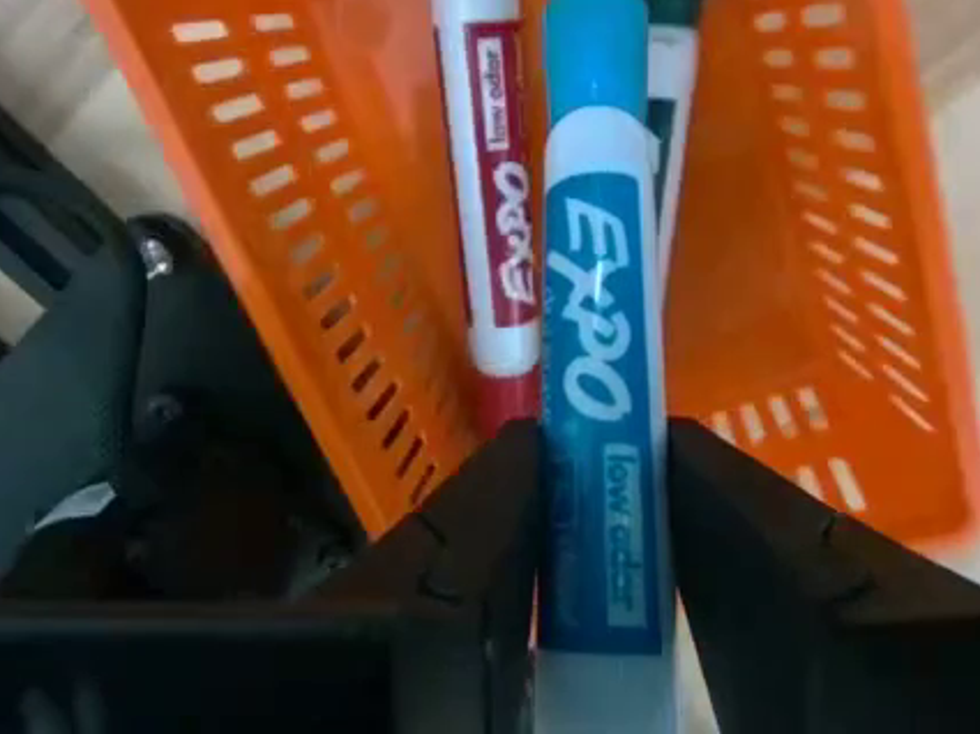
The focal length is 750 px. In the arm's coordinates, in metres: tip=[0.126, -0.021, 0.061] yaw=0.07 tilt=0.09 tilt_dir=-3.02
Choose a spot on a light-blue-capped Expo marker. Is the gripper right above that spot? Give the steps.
Light-blue-capped Expo marker: pixel (593, 342)
Spot straight below the gripper: (606, 456)
Offset right in the image ≈ -0.003 m
Offset up in the image ≈ 0.021 m
Image right, in the arm's axes = (cos(yaw), sin(yaw)) = (cos(0.07), sin(0.07)) = (0.998, 0.070)
Image up, in the arm's axes = (-sin(yaw), cos(yaw)) = (-0.070, 0.998)
Move = offset right × image right + offset up × image up = -0.003 × (0.998, 0.070) + 0.021 × (-0.070, 0.998) = (-0.004, 0.021) m
Goal = tip + move = (0.126, -0.021) + (-0.004, 0.021) = (0.122, 0.000) m
Distance to move = √((-0.004)² + 0.021²) = 0.021 m
Lined up (within 0.02 m)? 0.021 ≥ 0.02, so no
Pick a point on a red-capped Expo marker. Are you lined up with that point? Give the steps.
Red-capped Expo marker: pixel (483, 158)
Spot straight below the gripper: (606, 456)
Offset right in the image ≈ -0.027 m
Offset up in the image ≈ 0.035 m
Image right, in the arm's axes = (cos(yaw), sin(yaw)) = (cos(0.07), sin(0.07)) = (0.998, 0.070)
Image up, in the arm's axes = (-sin(yaw), cos(yaw)) = (-0.070, 0.998)
Move = offset right × image right + offset up × image up = -0.027 × (0.998, 0.070) + 0.035 × (-0.070, 0.998) = (-0.029, 0.033) m
Goal = tip + move = (0.126, -0.021) + (-0.029, 0.033) = (0.097, 0.012) m
Distance to move = √((-0.029)² + 0.033²) = 0.044 m
Lined up (within 0.02 m)? 0.044 ≥ 0.02, so no
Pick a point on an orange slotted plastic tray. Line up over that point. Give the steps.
Orange slotted plastic tray: pixel (845, 204)
Spot straight below the gripper: (606, 456)
Offset right in the image ≈ 0.045 m
Offset up in the image ≈ 0.028 m
Image right, in the arm's axes = (cos(yaw), sin(yaw)) = (cos(0.07), sin(0.07)) = (0.998, 0.070)
Image up, in the arm's axes = (-sin(yaw), cos(yaw)) = (-0.070, 0.998)
Move = offset right × image right + offset up × image up = 0.045 × (0.998, 0.070) + 0.028 × (-0.070, 0.998) = (0.043, 0.031) m
Goal = tip + move = (0.126, -0.021) + (0.043, 0.031) = (0.169, 0.010) m
Distance to move = √(0.043² + 0.031²) = 0.053 m
Lined up to begin with (within 0.02 m)? 0.053 ≥ 0.02, so no
